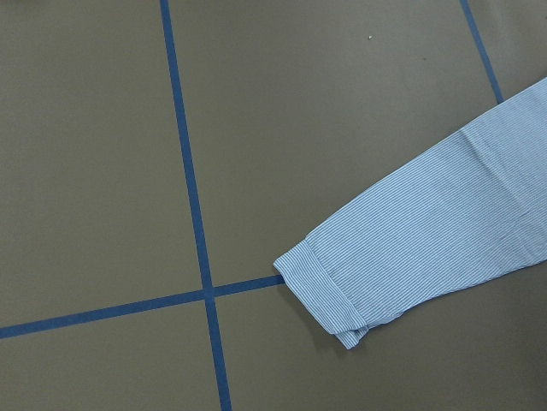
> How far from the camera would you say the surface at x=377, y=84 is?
49.3 cm
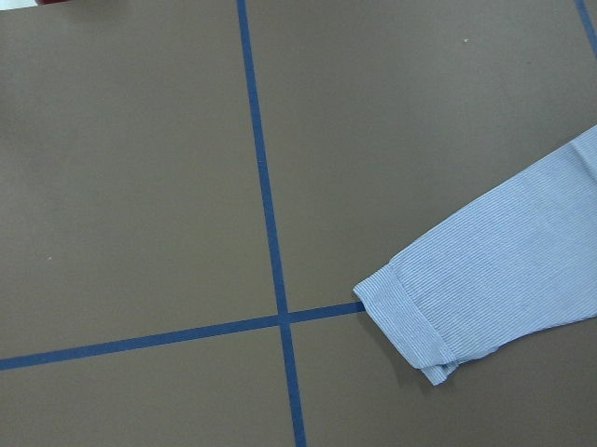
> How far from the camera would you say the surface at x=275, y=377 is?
40.1 cm
